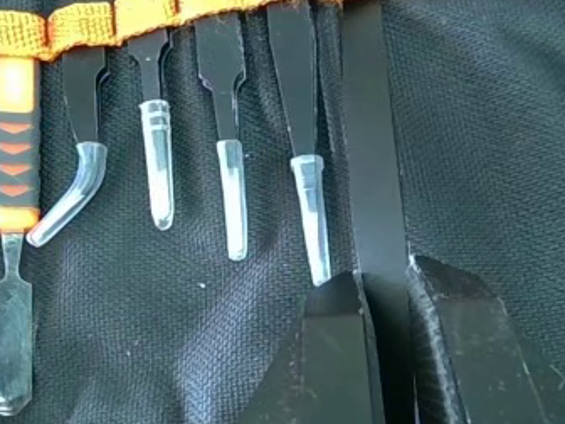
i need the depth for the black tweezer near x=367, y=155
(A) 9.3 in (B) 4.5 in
(B)
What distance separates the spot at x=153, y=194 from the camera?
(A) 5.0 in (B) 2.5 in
(A)
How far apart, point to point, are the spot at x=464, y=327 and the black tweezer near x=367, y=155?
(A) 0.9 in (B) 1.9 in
(B)
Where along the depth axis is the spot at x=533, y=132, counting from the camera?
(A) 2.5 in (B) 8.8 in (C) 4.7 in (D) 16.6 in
(C)
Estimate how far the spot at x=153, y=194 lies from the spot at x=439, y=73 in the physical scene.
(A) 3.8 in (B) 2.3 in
(B)
